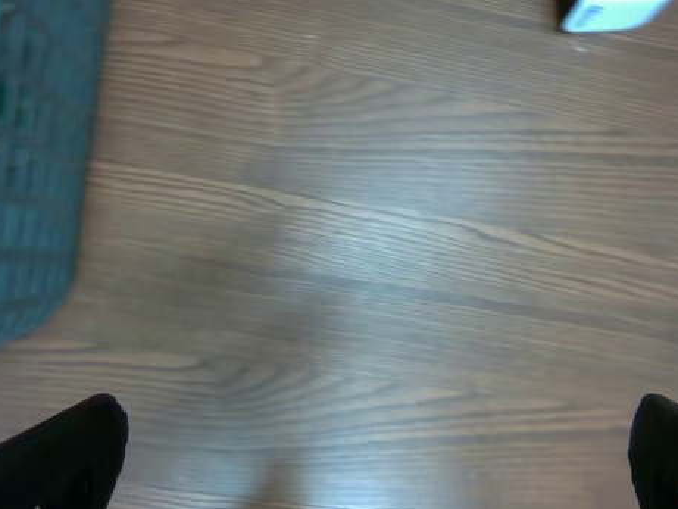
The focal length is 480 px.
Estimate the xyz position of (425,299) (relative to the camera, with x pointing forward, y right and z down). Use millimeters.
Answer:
(456, 84, 43)

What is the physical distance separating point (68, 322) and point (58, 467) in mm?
409

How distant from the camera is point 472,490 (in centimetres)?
45.5

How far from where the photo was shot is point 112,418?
0.307 ft

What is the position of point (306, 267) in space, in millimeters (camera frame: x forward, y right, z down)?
(449, -29, 12)

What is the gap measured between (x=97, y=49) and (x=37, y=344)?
26.4 centimetres

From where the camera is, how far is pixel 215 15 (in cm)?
44.9

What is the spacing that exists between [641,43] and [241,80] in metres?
0.41

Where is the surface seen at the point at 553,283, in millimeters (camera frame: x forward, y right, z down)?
(464, 215, 29)

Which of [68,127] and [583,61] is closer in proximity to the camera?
[68,127]

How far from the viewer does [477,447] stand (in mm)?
456

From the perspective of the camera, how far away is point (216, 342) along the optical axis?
17.47 inches

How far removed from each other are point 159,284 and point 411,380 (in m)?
0.25

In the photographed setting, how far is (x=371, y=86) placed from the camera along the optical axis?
457mm

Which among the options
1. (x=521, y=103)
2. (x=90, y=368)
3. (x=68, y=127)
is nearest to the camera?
(x=68, y=127)

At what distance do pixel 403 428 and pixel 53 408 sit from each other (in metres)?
0.32

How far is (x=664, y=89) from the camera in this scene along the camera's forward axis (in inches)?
18.74

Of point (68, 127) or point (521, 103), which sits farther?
point (521, 103)

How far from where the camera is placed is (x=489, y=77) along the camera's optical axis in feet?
1.52

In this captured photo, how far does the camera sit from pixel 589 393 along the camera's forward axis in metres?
0.46

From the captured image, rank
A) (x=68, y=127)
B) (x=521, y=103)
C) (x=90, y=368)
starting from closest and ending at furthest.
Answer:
1. (x=68, y=127)
2. (x=90, y=368)
3. (x=521, y=103)

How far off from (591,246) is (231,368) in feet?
1.22
